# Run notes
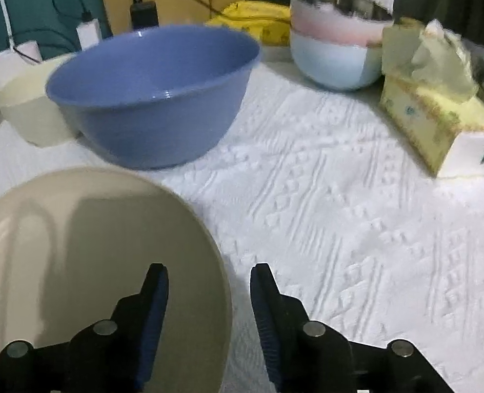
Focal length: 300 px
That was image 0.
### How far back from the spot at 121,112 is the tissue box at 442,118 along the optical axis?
4.7 cm

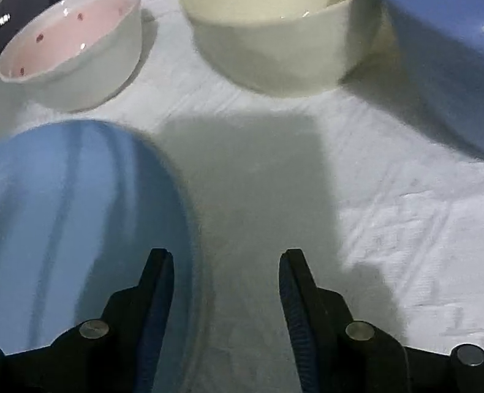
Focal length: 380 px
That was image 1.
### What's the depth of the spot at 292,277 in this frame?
10.1 cm

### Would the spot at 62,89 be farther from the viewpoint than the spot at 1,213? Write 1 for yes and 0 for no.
1

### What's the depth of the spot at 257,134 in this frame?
20.4 cm

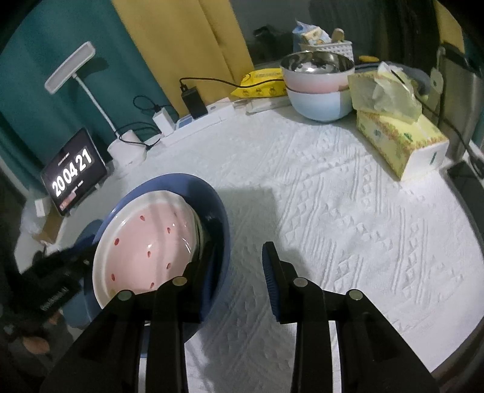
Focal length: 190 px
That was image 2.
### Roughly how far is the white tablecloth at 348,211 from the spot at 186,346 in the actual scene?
21.7 cm

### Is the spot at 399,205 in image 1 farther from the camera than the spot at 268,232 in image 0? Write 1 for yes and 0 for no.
0

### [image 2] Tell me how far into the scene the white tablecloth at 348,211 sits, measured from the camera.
16.9 cm

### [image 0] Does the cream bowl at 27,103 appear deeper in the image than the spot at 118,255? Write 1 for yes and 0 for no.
1

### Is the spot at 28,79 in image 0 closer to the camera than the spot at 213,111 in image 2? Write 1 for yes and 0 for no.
1

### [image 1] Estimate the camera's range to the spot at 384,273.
14.5 cm

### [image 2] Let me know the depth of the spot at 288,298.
7.0 cm

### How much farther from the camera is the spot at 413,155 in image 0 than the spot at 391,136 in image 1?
6.0 cm

